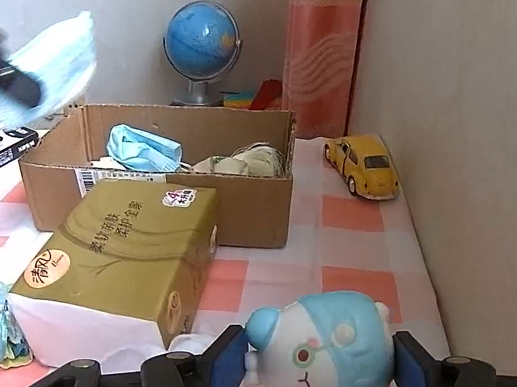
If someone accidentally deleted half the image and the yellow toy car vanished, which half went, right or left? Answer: right
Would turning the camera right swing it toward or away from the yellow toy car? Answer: toward
